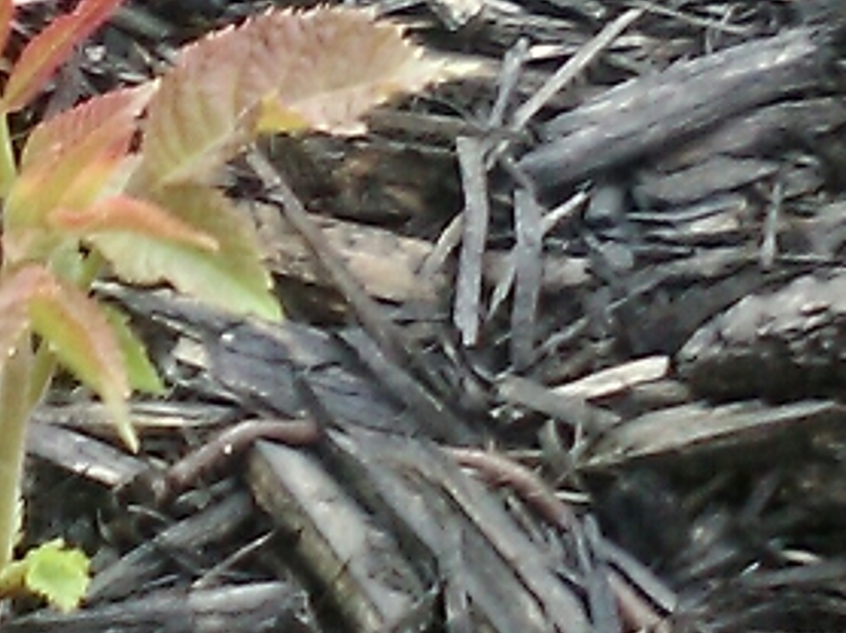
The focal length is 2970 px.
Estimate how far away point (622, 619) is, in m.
0.54
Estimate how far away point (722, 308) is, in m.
0.58
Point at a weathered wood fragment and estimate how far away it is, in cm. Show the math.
Position in the image: (674, 104)
Edge pixels: (524, 168), (829, 44)
Size in pixels = sqrt((829 - 524)**2 + (168 - 44)**2) = 329 px
True size ~ 6.8 cm
Distance from the camera = focal length * true size / size in pixels = 2970 * 6.8 / 329 = 61.4 cm
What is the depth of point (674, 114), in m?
0.61
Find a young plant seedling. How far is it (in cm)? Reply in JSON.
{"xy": [44, 211], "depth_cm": 47.2}
